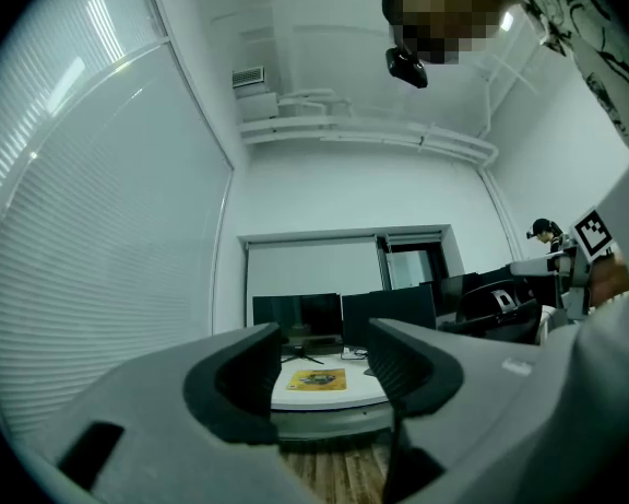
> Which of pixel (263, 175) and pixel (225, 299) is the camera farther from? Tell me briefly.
Pixel (263, 175), by depth.
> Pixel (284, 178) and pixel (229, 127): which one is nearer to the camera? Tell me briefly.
Pixel (229, 127).
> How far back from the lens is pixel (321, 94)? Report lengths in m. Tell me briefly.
About 1.35 metres from the camera.
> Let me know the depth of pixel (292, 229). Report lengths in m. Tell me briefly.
Estimated at 1.44 metres.
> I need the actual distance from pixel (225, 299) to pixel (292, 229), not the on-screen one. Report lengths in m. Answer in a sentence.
I'd say 0.80 metres.
